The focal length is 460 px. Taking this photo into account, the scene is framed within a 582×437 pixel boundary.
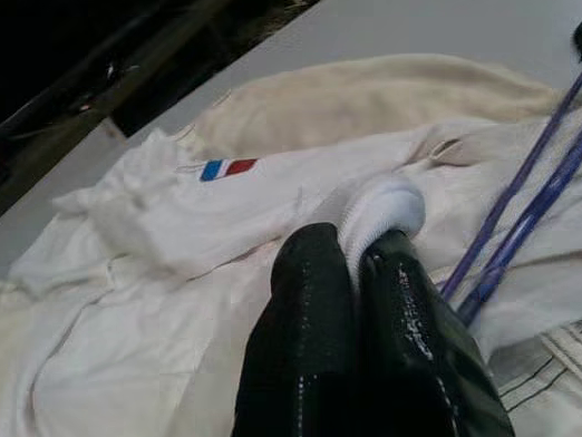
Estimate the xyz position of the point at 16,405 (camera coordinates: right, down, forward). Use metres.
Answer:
(-0.159, 0.109, 0.270)

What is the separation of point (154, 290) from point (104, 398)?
0.08 m

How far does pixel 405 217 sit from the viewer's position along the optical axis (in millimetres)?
87

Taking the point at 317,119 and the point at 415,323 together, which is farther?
the point at 317,119

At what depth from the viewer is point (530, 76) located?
34.1cm

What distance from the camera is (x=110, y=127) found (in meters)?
1.31

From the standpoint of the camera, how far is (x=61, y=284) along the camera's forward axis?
406 mm

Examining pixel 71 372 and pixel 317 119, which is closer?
pixel 71 372

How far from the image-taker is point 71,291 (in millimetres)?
376

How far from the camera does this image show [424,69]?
0.37 metres

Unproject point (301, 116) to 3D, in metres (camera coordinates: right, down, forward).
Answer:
(0.010, -0.091, 0.405)

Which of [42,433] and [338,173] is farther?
[338,173]

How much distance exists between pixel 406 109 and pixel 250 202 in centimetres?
14.1

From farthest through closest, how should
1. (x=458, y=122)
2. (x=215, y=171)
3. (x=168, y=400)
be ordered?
1. (x=215, y=171)
2. (x=458, y=122)
3. (x=168, y=400)

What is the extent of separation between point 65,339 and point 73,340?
0.01 meters

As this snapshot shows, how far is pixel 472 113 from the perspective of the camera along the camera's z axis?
0.32 m

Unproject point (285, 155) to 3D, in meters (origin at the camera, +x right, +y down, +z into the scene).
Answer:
(-0.004, -0.051, 0.370)

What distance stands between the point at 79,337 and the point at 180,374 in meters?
0.09

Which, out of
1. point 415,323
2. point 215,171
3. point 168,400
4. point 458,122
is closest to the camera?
point 415,323

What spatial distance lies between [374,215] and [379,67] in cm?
34.4

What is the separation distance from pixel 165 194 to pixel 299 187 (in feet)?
0.46

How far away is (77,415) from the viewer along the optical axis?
23.7cm

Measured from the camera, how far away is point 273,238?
11.47 inches
